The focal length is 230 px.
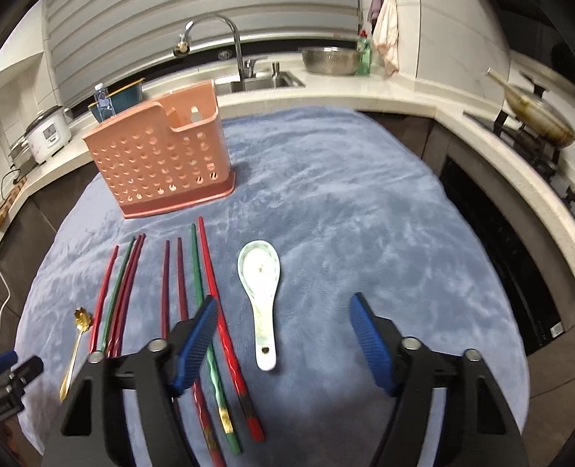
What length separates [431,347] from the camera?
0.146 meters

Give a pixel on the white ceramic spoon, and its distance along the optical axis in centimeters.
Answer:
(261, 288), 19.1 centimeters

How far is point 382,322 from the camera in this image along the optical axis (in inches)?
3.43

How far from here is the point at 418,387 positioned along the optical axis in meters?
0.049

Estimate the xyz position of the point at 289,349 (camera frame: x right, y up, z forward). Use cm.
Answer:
(0.2, -8.9, 16.1)

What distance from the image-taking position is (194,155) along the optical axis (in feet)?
0.804

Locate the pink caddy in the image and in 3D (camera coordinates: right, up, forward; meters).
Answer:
(161, 154), at (-0.148, 0.094, 0.232)

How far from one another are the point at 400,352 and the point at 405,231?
0.609ft

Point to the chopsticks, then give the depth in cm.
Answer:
(197,275), 20.9 cm

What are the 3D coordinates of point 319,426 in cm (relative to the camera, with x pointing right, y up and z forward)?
(2.3, -13.4, 11.8)

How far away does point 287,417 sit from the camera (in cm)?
12.5

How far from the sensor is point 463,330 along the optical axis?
0.148m

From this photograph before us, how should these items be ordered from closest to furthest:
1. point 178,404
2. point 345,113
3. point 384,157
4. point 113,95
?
point 178,404 → point 384,157 → point 345,113 → point 113,95

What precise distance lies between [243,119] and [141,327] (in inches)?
19.11

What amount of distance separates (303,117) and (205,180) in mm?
318

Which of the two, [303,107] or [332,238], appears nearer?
[332,238]

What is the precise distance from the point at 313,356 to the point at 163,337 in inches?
5.07

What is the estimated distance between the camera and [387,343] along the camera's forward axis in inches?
2.92

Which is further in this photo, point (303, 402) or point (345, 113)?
point (345, 113)

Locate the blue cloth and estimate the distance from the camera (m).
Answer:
(358, 221), 0.241 m

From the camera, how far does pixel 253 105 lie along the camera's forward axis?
0.489 m
